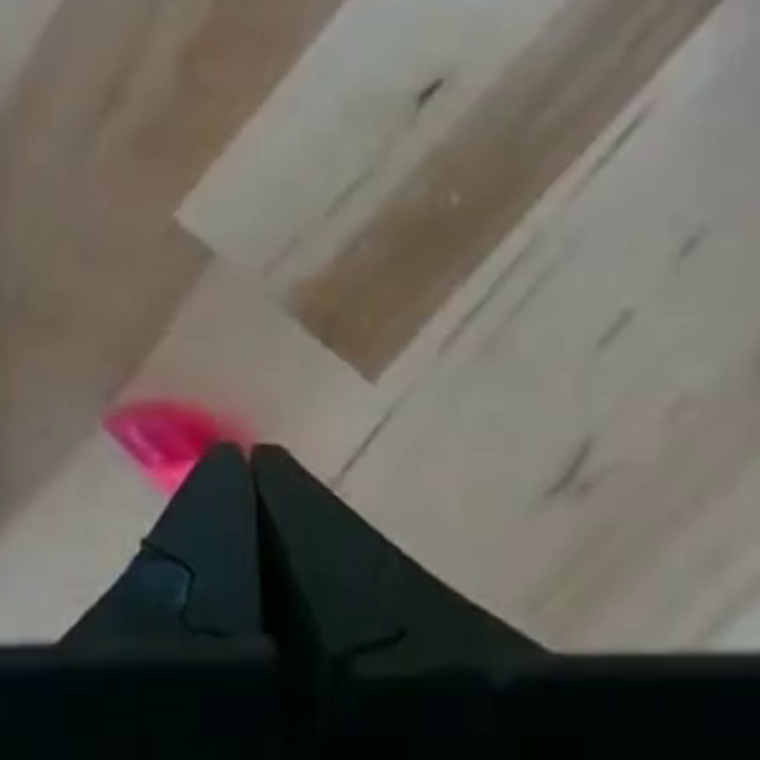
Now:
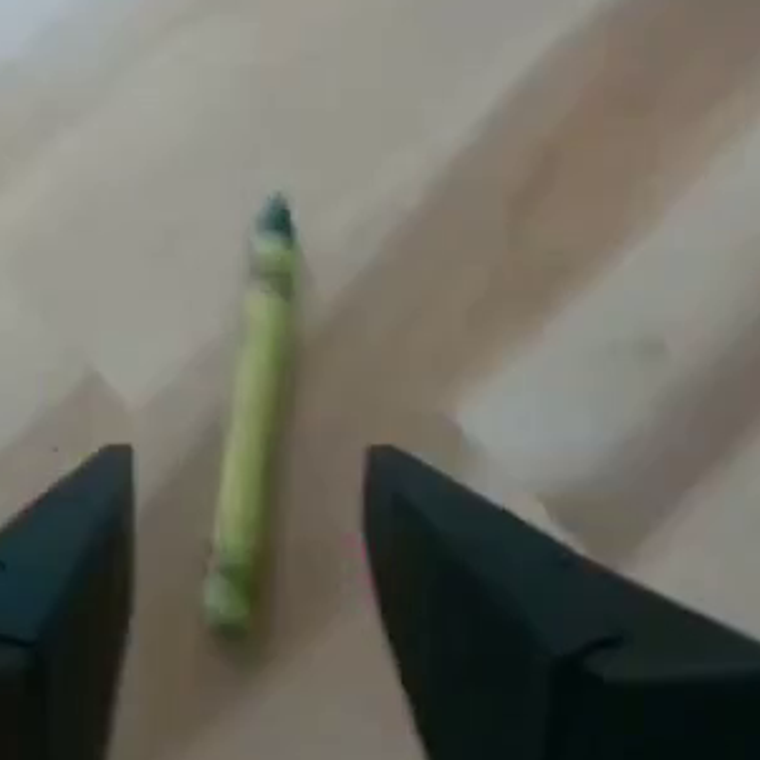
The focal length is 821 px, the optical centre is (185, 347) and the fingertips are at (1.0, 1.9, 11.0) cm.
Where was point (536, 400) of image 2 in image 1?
[276, 172]
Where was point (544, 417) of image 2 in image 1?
[284, 195]
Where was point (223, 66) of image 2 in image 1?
out of view
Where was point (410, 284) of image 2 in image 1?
[105, 36]
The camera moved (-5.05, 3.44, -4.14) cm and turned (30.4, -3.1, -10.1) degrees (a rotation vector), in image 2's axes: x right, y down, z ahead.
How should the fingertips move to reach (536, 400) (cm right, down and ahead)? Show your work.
Match in image 1: (276, 172)
Lens distortion: small
Corrected for the turn = (276, 172) rotated by (-30.4, 3.1, 10.1) degrees = (317, 642)
Disparity in y = 642 − 400 = 242 px
Pixels from centre = 642 − 347 = 295 px
Depth = (focal length × move down − pixels from centre × move ahead) / disparity = (821 × 3.44 − 295 × (-4.14)) / 242 = (2824.24 − (-1221.3)) / 242 = 4045.54 / 242 = 16.7 cm
Right of the camera = (x − centre x) × depth / focal length = (536 − 185) × 16.7 / 821 = 7.1 cm
Down from the camera = (y − centre y) × depth / focal length = (400 − 347) × 16.7 / 821 = 1.1 cm
From the fingertips = (right, down, depth) − fingertips = (7.1, 1.1, 16.7) − (1.0, 1.9, 11.0) = (6.1, -0.8, 5.7) cm
Between the fingers? no
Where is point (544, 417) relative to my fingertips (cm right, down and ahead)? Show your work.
Match in image 1: (284, 195)
Lens distortion: small
Corrected for the turn = (284, 195) rotated by (-30.4, 3.1, 10.1) degrees = (323, 669)
Disparity in y = 669 − 417 = 252 px
Pixels from centre = 669 − 347 = 322 px
Depth = (focal length × move down − pixels from centre × move ahead) / disparity = (821 × 3.44 − 322 × (-4.14)) / 252 = (2824.24 − (-1333.08)) / 252 = 4157.32 / 252 = 16.5 cm
Right of the camera = (x − centre x) × depth / focal length = (544 − 185) × 16.5 / 821 = 7.2 cm
Down from the camera = (y − centre y) × depth / focal length = (417 − 347) × 16.5 / 821 = 1.4 cm
From the fingertips = (right, down, depth) − fingertips = (7.2, 1.4, 16.5) − (1.0, 1.9, 11.0) = (6.2, -0.5, 5.5) cm
Between the fingers? no
